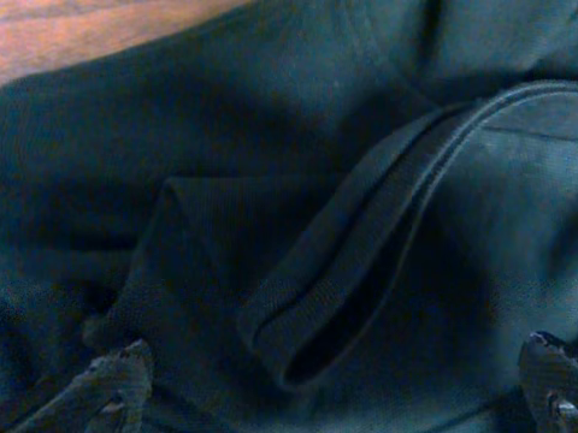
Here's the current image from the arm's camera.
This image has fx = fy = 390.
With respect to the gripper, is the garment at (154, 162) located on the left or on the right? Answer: Left, I think.
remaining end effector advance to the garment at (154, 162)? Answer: Roughly 4.7cm.
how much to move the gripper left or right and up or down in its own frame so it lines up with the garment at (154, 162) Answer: Move the gripper 5.7cm to the left and 3.3cm up.
